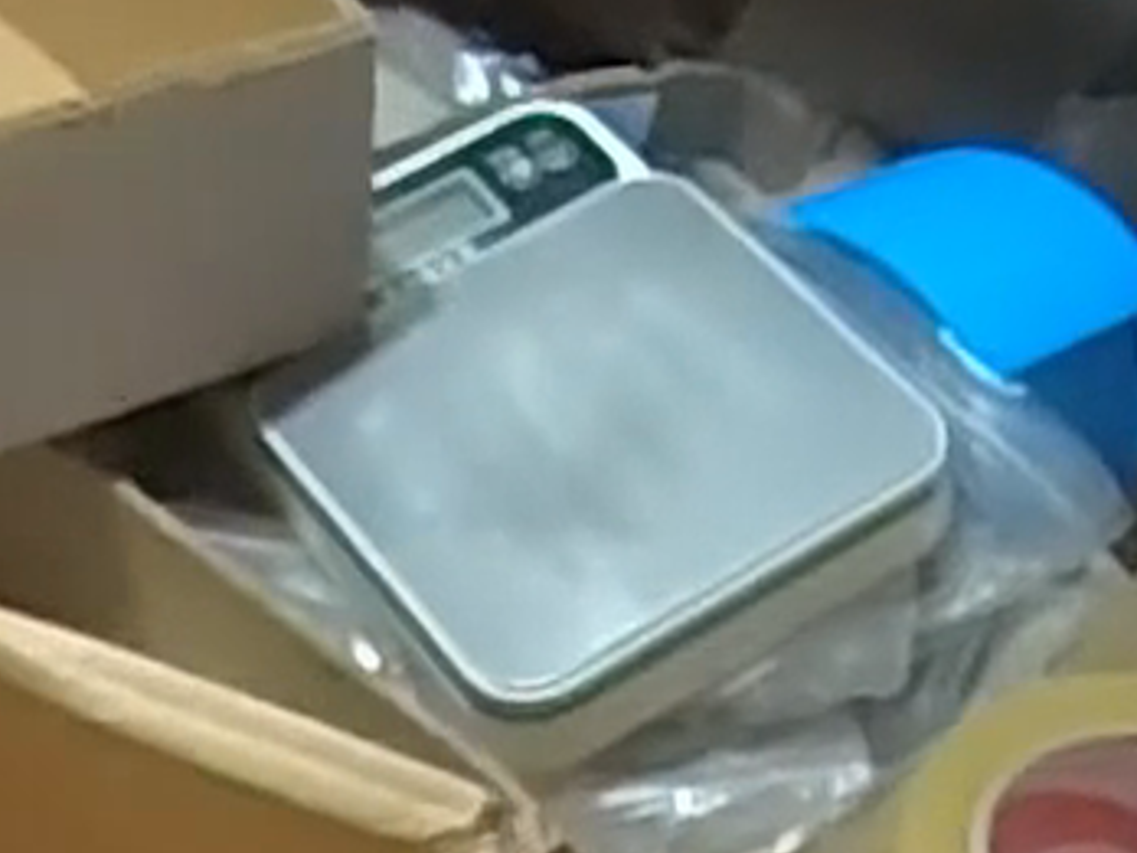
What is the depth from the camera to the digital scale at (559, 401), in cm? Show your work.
Edge pixels: (400, 158), (767, 658)
True span parallel to the image plane: about 16.7 cm
Apparent span = sqrt((767 - 400)^2 + (658 - 158)^2) = 620 px
Focal length: about 2530 px
Distance = focal length * true span / apparent span = 2530 * 16.7 / 620 = 68.1 cm
